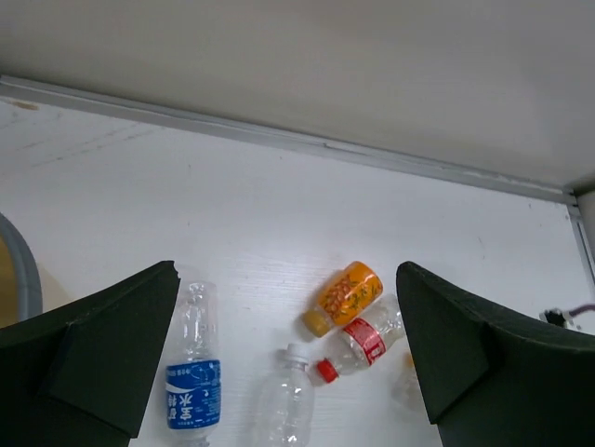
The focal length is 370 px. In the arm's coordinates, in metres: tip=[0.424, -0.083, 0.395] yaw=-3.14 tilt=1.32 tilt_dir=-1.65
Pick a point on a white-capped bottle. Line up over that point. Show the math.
White-capped bottle: at (192, 374)
Where the gripper would land: (209, 352)
Error right in the image ≈ -0.020 m
Error up in the image ≈ -0.029 m
Image right, in the arm's axes = (cos(yaw), sin(yaw)) = (cos(-3.14), sin(-3.14)) = (-1.000, -0.002)
Image up, in the arm's axes = (-sin(yaw), cos(yaw)) = (0.002, -1.000)
Move = error right × image right + error up × image up = -0.020 × (-1.000, -0.002) + (-0.029) × (0.002, -1.000) = (0.020, 0.029) m
Goal = tip + move = (0.424, -0.083) + (0.020, 0.029) = (0.444, -0.054) m
Distance to move = √(0.020² + 0.029²) = 0.035 m
Lined up before moving (within 0.02 m)? 0.035 ≥ 0.02, so no
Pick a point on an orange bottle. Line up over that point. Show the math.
Orange bottle: at (351, 291)
Where the gripper would land: (209, 352)
Error right in the image ≈ 0.180 m
Error up in the image ≈ 0.081 m
Image right, in the arm's axes = (cos(yaw), sin(yaw)) = (cos(-3.14), sin(-3.14)) = (-1.000, -0.002)
Image up, in the arm's axes = (-sin(yaw), cos(yaw)) = (0.002, -1.000)
Move = error right × image right + error up × image up = 0.180 × (-1.000, -0.002) + 0.081 × (0.002, -1.000) = (-0.180, -0.081) m
Goal = tip + move = (0.424, -0.083) + (-0.180, -0.081) = (0.244, -0.164) m
Distance to move = √((-0.180)² + (-0.081)²) = 0.197 m
Lined up before moving (within 0.02 m)? 0.197 ≥ 0.02, so no
